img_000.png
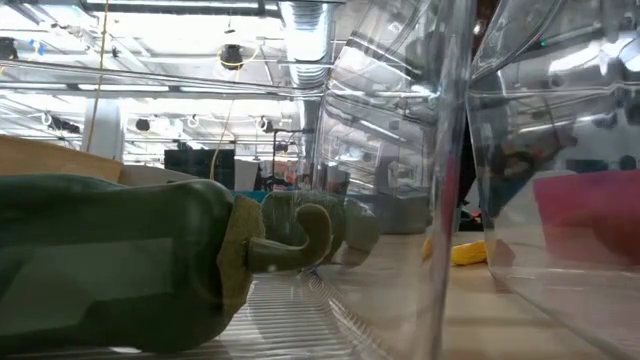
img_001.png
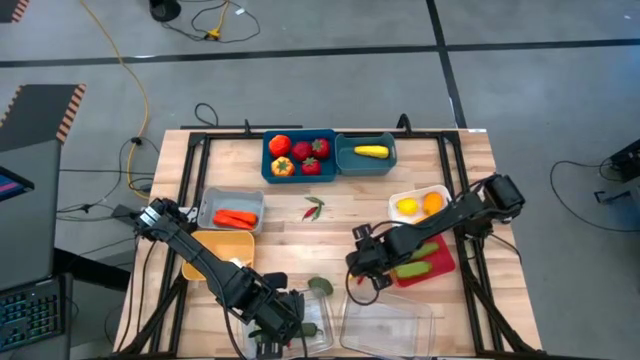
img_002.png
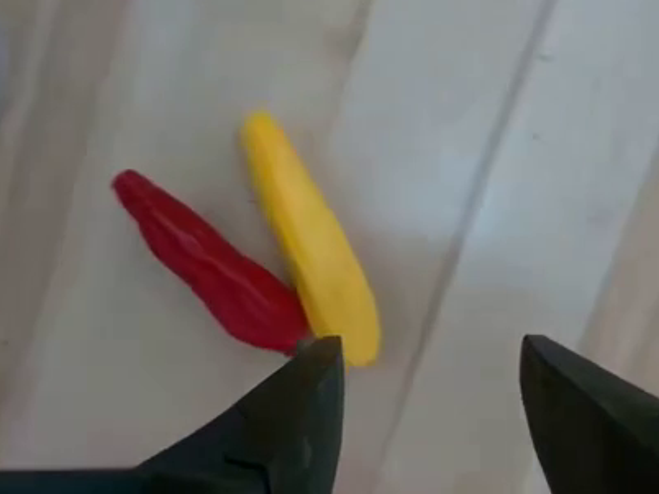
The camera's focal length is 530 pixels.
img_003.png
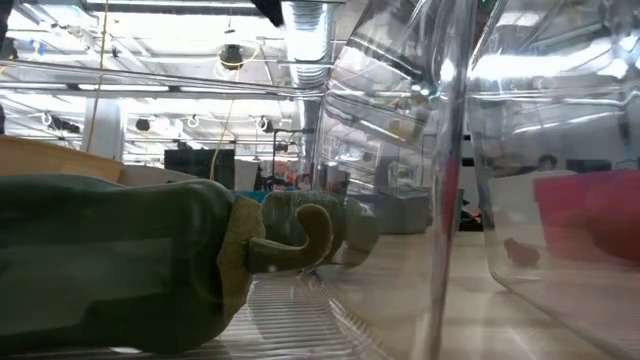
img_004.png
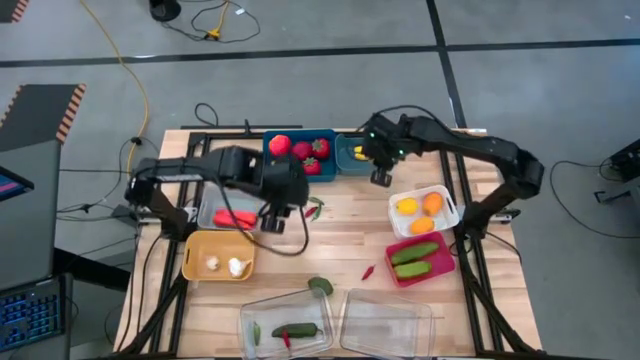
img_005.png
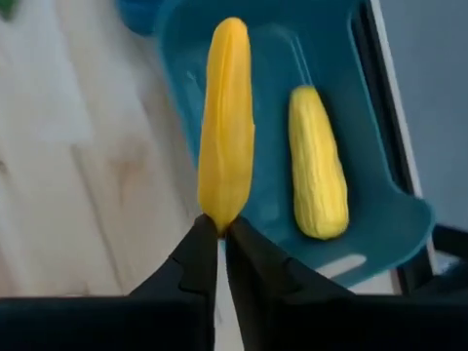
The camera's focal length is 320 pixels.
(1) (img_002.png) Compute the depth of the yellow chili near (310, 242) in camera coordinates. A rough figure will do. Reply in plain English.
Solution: Measured from the camera, the yellow chili near (310, 242) is 124mm away.
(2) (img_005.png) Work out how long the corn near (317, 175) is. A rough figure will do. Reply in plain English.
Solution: In real life, the corn near (317, 175) is about 124mm long.
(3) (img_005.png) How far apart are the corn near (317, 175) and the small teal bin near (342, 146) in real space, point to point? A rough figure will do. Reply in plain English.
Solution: From the corn near (317, 175) to the small teal bin near (342, 146) it is 42mm.
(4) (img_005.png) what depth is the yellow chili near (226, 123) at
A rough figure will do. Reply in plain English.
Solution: The distance from the camera to the yellow chili near (226, 123) is 96mm.
